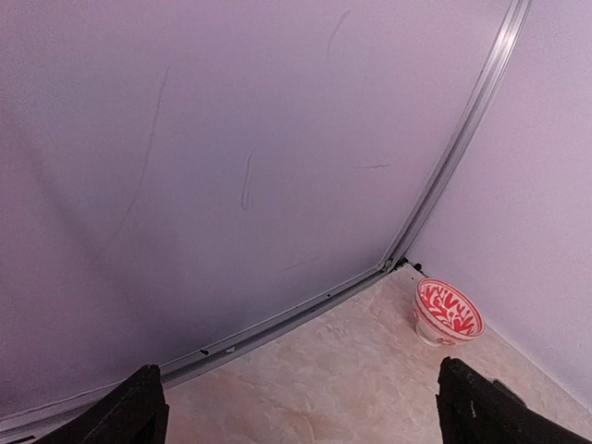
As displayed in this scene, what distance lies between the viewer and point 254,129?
21.3 cm

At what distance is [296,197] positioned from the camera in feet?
0.964

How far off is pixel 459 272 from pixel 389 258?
14.1 centimetres

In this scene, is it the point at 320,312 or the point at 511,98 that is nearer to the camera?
the point at 320,312

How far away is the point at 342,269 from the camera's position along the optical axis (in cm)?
49.0

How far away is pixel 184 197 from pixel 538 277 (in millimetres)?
575

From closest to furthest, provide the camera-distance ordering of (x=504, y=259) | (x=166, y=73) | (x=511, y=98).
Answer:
1. (x=166, y=73)
2. (x=511, y=98)
3. (x=504, y=259)

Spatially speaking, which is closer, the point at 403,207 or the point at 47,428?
the point at 47,428

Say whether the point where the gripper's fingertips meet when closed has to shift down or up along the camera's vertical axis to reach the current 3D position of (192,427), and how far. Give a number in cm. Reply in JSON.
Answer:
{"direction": "down", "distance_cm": 10.9}

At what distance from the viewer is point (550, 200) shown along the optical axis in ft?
1.433

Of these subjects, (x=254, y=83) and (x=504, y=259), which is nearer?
(x=254, y=83)

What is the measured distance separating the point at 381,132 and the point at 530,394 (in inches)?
18.02

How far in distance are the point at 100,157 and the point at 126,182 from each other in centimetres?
2.4

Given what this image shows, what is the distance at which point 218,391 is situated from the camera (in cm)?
25.0

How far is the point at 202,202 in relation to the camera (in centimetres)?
21.8

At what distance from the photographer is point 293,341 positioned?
13.14 inches

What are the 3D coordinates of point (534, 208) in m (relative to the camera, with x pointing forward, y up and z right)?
(0.459, 0.024, 0.407)

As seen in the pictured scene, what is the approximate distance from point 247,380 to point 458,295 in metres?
0.335

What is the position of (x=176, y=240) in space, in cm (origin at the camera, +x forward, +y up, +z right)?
(22.1, -1.3, -8.6)

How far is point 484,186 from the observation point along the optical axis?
51.5cm

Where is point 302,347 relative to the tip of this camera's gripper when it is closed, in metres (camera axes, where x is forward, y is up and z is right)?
(0.236, -0.082, 0.004)

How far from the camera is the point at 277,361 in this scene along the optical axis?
11.98 inches

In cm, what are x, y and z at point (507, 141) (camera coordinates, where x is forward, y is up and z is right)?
(47.5, 14.1, 36.5)

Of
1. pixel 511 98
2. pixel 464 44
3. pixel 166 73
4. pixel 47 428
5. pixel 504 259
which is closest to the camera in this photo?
pixel 166 73

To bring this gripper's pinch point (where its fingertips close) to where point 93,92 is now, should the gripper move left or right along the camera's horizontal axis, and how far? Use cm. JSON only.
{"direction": "left", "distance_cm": 9.7}

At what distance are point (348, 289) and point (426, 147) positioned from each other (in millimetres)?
256

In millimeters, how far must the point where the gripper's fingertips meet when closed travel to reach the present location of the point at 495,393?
58
